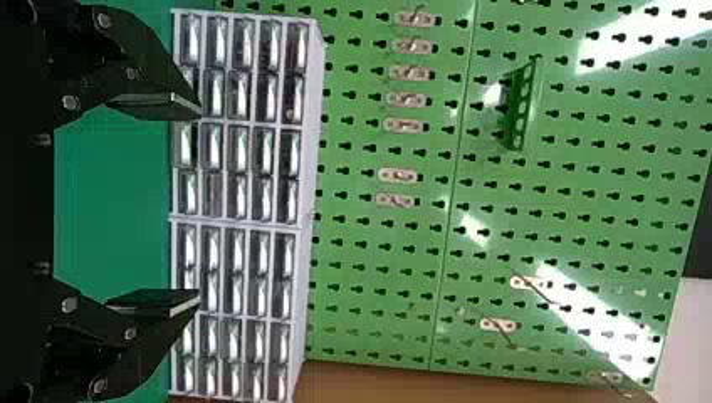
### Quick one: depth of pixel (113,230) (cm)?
48.5 cm

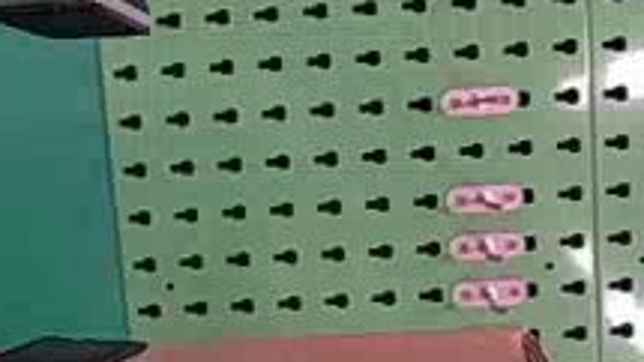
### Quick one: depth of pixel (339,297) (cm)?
72.8 cm

